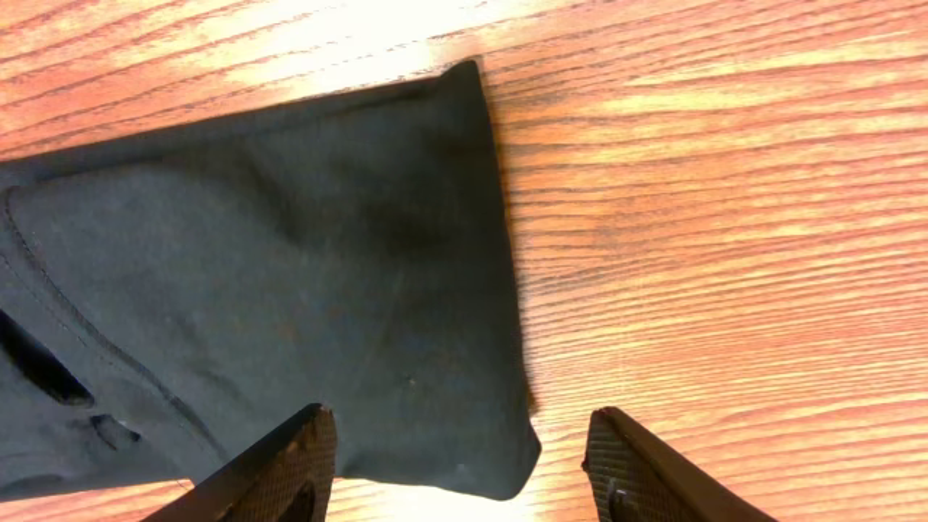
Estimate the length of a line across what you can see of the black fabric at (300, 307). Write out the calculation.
Real span ≈ 21.2 cm
Endpoints: (44, 345), (512, 276)
Apparent span = √((512 − 44)² + (345 − 276)²) = 473 px
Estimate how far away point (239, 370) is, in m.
0.215
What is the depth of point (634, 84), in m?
0.169
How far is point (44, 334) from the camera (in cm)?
20.8
